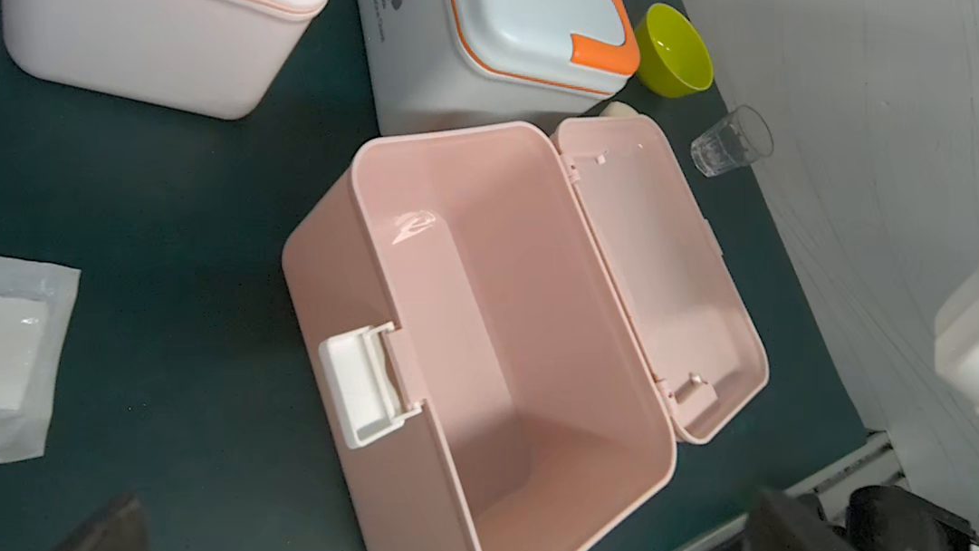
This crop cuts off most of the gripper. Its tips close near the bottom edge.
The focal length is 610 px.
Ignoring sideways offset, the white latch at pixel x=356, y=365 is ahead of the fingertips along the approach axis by 15.0 cm.
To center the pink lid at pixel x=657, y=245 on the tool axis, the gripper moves 16.4 cm to the right and 15.6 cm down.
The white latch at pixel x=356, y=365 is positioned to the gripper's left.
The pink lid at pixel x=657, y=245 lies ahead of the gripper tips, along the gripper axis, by 34.0 cm.
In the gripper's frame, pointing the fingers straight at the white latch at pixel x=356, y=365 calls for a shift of 4.0 cm to the left and 10.0 cm down.
